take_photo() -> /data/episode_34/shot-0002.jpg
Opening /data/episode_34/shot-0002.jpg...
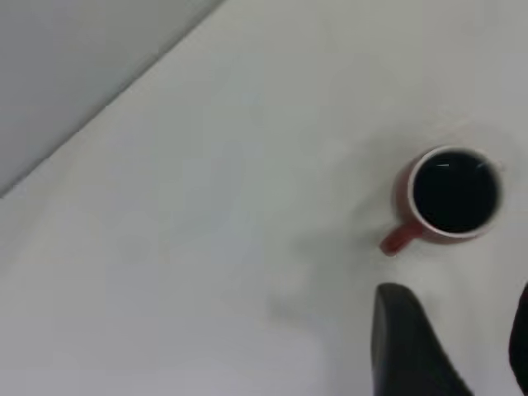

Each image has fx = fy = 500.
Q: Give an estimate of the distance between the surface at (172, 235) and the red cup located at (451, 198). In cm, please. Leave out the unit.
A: 30.8
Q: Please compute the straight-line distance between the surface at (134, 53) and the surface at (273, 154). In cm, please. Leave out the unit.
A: 19.5
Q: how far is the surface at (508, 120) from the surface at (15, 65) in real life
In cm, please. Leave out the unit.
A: 48.6
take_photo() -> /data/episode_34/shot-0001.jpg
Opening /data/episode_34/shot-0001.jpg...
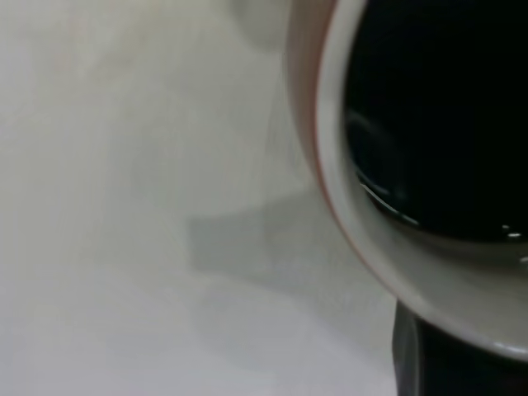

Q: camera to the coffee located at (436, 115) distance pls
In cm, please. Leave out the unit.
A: 16.4
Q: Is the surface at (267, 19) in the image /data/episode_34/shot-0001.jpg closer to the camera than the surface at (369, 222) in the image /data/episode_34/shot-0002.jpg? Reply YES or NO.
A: YES.
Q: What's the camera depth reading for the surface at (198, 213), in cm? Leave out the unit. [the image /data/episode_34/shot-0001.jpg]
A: 20.1
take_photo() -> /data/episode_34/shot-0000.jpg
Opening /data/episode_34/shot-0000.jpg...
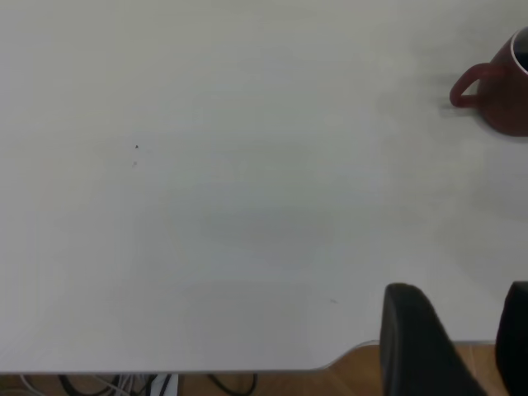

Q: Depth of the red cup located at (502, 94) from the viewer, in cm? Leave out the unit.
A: 52.2
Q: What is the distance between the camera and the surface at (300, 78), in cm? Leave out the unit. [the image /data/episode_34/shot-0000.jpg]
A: 60.3
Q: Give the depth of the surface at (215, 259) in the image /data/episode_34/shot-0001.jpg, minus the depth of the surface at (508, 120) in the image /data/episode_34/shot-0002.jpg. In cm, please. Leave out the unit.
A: -31.4
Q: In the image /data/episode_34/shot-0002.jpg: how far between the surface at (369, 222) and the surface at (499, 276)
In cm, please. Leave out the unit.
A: 13.9
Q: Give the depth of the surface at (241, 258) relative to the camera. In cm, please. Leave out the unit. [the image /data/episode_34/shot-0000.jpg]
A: 50.7
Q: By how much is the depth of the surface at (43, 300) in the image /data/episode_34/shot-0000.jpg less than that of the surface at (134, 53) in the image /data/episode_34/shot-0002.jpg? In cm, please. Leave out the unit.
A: 8.9
